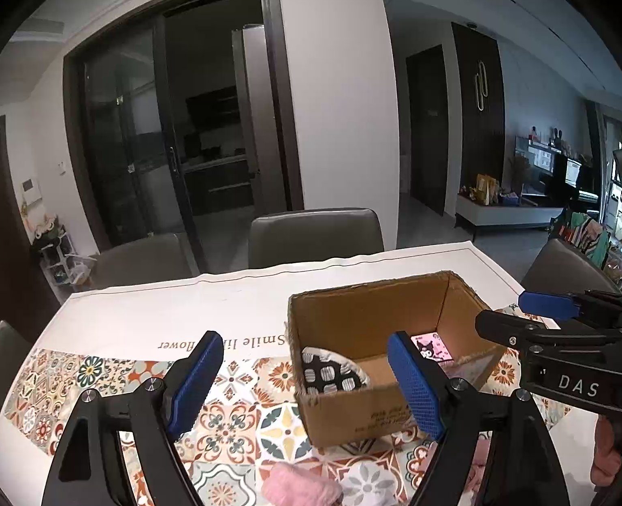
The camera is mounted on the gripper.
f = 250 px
Which has the lower depth value, the spot at pixel (209,231) or the spot at pixel (427,296)?
Answer: the spot at pixel (427,296)
Please report the distance between the lens and the spot at pixel (295,184).
Answer: approximately 1.37 meters
Report the depth value at the spot at pixel (96,228).
Answer: approximately 1.32 meters
Which of the spot at pixel (487,173) and the spot at pixel (130,134) is at the greater distance from the camera?
Answer: the spot at pixel (487,173)
Where along the depth axis is the spot at pixel (442,129), counting from the camera?
Answer: approximately 2.29 meters
